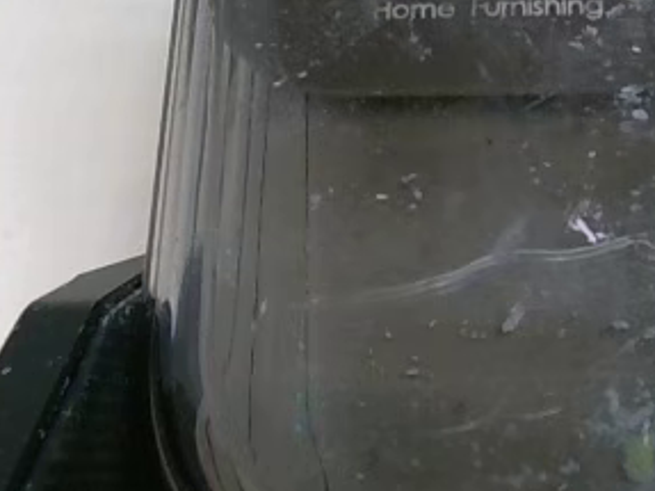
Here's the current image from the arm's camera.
From where the picture was taken, the translucent smoky-grey plastic soap case at pixel column 498, row 254 is about eight centimetres away.
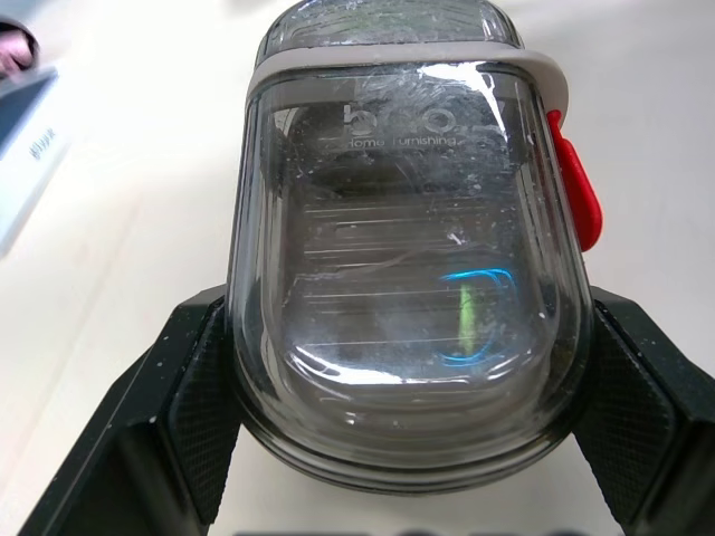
From where the picture was taken, pixel column 384, row 53 is about nine centimetres away.
